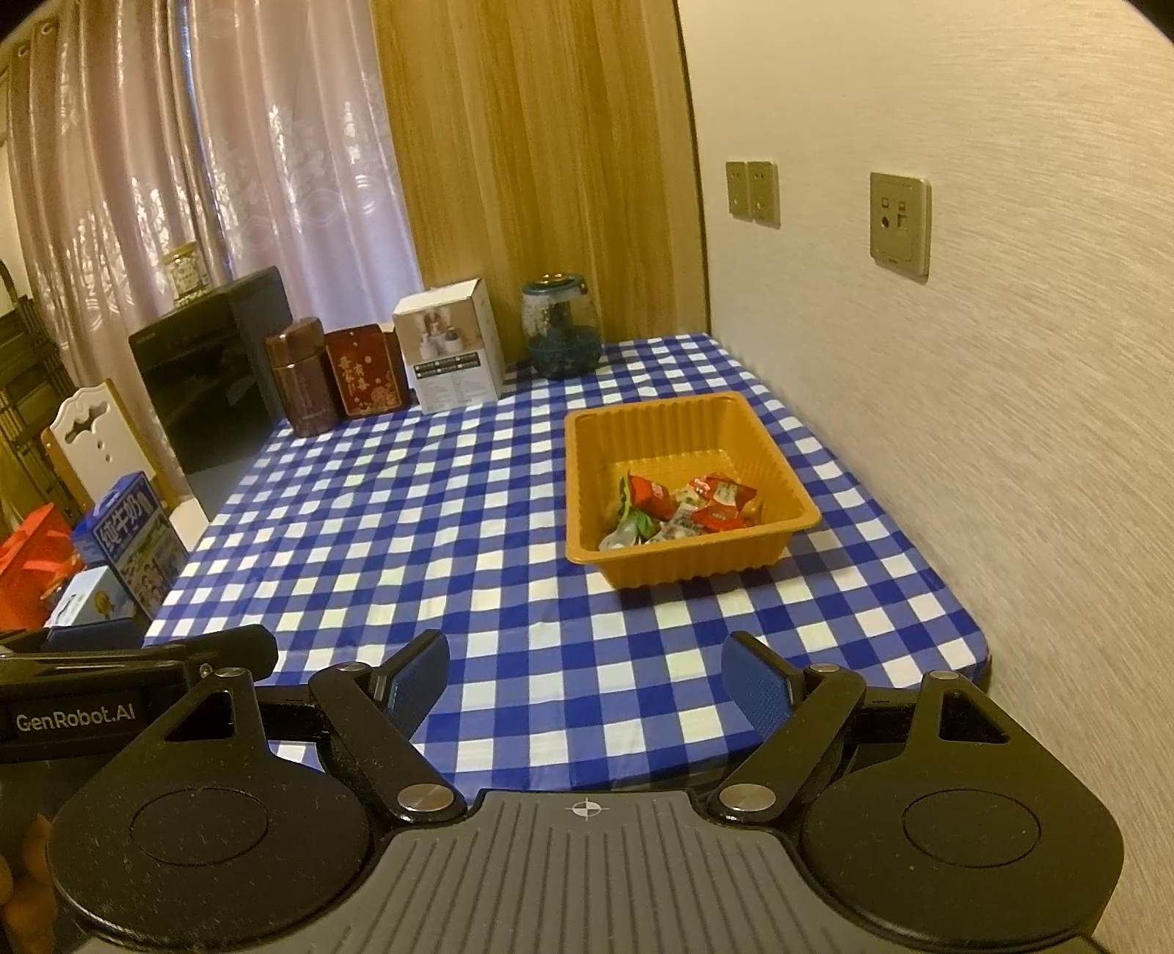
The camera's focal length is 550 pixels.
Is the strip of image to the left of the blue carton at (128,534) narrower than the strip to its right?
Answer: yes
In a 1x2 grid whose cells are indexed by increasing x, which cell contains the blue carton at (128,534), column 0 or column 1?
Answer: column 0
